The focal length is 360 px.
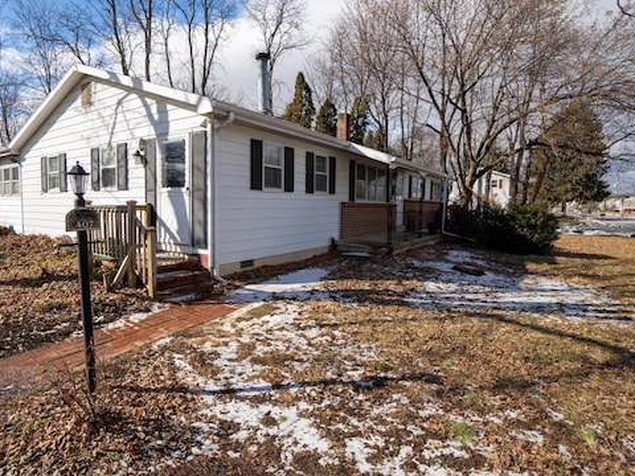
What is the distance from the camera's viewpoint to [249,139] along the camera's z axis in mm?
7357

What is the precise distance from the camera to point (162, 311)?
5199mm

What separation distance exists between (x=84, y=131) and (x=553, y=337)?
35.4 ft

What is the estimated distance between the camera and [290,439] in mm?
2520

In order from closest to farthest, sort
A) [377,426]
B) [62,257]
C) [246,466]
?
[246,466] < [377,426] < [62,257]

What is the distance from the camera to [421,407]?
3.03 m

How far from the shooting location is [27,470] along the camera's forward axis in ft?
6.72

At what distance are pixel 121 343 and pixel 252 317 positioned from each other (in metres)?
1.73

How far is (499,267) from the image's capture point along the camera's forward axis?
411 inches

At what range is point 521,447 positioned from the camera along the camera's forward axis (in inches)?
103

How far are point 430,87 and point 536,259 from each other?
9.79 m

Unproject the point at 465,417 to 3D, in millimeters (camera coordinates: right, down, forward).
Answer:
(1129, 1394, 2936)

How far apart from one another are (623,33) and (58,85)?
1888 centimetres

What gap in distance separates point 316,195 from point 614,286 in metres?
6.92

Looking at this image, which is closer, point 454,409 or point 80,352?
point 454,409

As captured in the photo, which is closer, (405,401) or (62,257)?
(405,401)

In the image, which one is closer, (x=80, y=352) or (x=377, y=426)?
(x=377, y=426)

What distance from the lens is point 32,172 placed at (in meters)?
10.7

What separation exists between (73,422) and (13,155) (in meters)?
12.8

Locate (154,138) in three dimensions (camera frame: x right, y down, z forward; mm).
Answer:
(-3495, -2126, 7390)

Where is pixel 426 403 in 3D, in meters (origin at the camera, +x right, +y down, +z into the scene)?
(0.89, 1.38, 3.10)

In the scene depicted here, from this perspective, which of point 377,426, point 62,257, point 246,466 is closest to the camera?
point 246,466

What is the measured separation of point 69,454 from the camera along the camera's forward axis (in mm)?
2176
